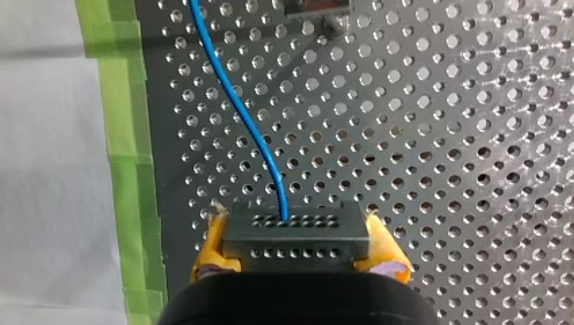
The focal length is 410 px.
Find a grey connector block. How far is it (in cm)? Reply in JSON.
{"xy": [313, 243], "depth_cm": 11.6}
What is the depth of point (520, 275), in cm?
31.4
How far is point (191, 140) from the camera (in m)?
0.336
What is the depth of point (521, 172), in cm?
29.6
